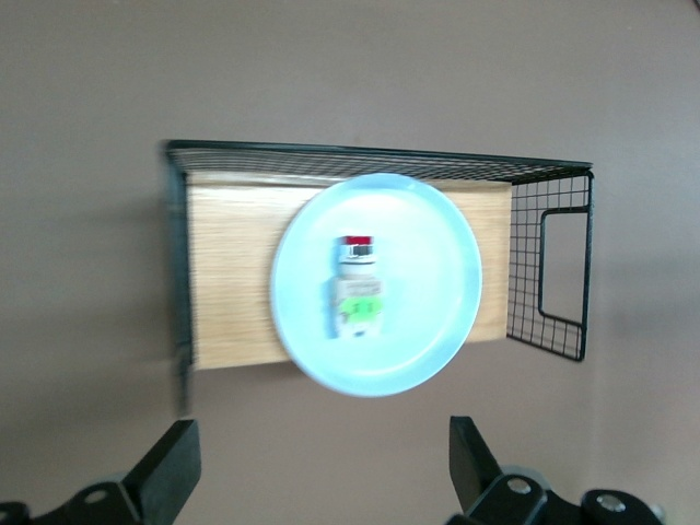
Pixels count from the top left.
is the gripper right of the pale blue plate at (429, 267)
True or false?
False.
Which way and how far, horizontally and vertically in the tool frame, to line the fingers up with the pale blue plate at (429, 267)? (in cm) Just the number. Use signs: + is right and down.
(7.8, -4.3)
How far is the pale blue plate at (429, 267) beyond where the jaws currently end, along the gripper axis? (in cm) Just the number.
22.4
